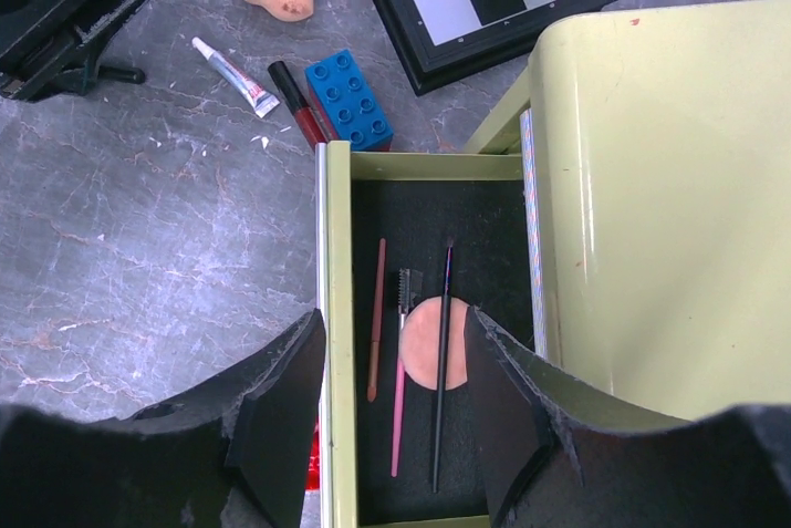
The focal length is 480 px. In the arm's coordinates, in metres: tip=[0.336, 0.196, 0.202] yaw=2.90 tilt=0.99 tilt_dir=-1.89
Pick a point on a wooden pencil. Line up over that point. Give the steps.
Wooden pencil: pixel (377, 316)
Going straight down, the gripper lands at: (368, 316)
Error right in the picture: about 0.005 m
Error up in the picture: about 0.000 m
Picture right, in the arm's axes = (cos(yaw), sin(yaw)) = (cos(2.90), sin(2.90)) = (-0.971, 0.239)
Picture up, in the arm's axes = (-sin(yaw), cos(yaw)) = (-0.239, -0.971)
Move = error right * picture right + error up * picture up = 0.005 * (-0.971, 0.239) + 0.000 * (-0.239, -0.971) = (-0.005, 0.001) m
New position = tip + move = (0.336, 0.196) + (-0.005, 0.001) = (0.331, 0.197) m
Distance to move = sqrt((-0.005)^2 + 0.001^2) = 0.005 m
Lined up already (within 0.02 m)? 0.005 < 0.02, so yes
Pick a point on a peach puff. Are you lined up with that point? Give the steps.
Peach puff: pixel (419, 349)
Going straight down, the gripper lands at: (368, 316)
Error right in the picture: about 0.031 m
Error up in the picture: about -0.020 m
Picture right, in the arm's axes = (cos(yaw), sin(yaw)) = (cos(2.90), sin(2.90)) = (-0.971, 0.239)
Picture up, in the arm's axes = (-sin(yaw), cos(yaw)) = (-0.239, -0.971)
Move = error right * picture right + error up * picture up = 0.031 * (-0.971, 0.239) + (-0.020) * (-0.239, -0.971) = (-0.025, 0.027) m
New position = tip + move = (0.336, 0.196) + (-0.025, 0.027) = (0.311, 0.223) m
Distance to move = sqrt((-0.025)^2 + 0.027^2) = 0.037 m
Lined up (within 0.02 m)? 0.037 >= 0.02, so no
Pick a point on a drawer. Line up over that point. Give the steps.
Drawer: pixel (336, 332)
Going straight down, the gripper lands at: (368, 316)
Error right in the picture: about -0.021 m
Error up in the picture: about -0.008 m
Picture right, in the arm's axes = (cos(yaw), sin(yaw)) = (cos(2.90), sin(2.90)) = (-0.971, 0.239)
Picture up, in the arm's axes = (-sin(yaw), cos(yaw)) = (-0.239, -0.971)
Move = error right * picture right + error up * picture up = -0.021 * (-0.971, 0.239) + (-0.008) * (-0.239, -0.971) = (0.022, 0.003) m
New position = tip + move = (0.336, 0.196) + (0.022, 0.003) = (0.358, 0.199) m
Distance to move = sqrt(0.022^2 + 0.003^2) = 0.022 m
Lined up already (within 0.02 m)? 0.022 >= 0.02, so no
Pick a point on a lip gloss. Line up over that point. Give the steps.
Lip gloss: pixel (298, 102)
Going straight down, the gripper lands at: (368, 316)
Error right in the picture: about -0.050 m
Error up in the picture: about 0.147 m
Picture right, in the arm's axes = (cos(yaw), sin(yaw)) = (cos(2.90), sin(2.90)) = (-0.971, 0.239)
Picture up, in the arm's axes = (-sin(yaw), cos(yaw)) = (-0.239, -0.971)
Move = error right * picture right + error up * picture up = -0.050 * (-0.971, 0.239) + 0.147 * (-0.239, -0.971) = (0.013, -0.155) m
New position = tip + move = (0.336, 0.196) + (0.013, -0.155) = (0.349, 0.041) m
Distance to move = sqrt(0.013^2 + (-0.155)^2) = 0.156 m
Lined up already (within 0.02 m)? 0.156 >= 0.02, so no
